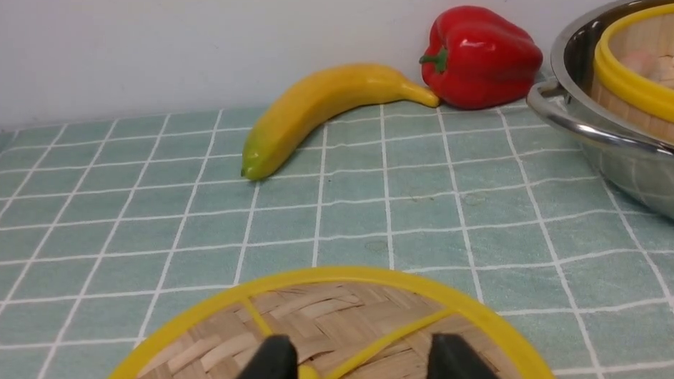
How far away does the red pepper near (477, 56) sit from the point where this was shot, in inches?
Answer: The red pepper near (477, 56) lies at roughly 19.6 inches from the camera.
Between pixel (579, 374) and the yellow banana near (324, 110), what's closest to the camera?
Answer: Of the two, pixel (579, 374) and the yellow banana near (324, 110), the one nearest the camera is pixel (579, 374).
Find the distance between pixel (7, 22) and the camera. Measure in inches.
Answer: From the viewpoint of this photo, pixel (7, 22) is 21.5 inches away.
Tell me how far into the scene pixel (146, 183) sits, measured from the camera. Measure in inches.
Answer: From the lens, pixel (146, 183) is about 19.5 inches away.
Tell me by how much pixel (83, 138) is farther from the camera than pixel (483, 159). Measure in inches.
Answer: Relative to the camera, pixel (83, 138) is deeper than pixel (483, 159) by 3.9 inches.
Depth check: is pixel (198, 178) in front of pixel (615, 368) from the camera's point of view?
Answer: No
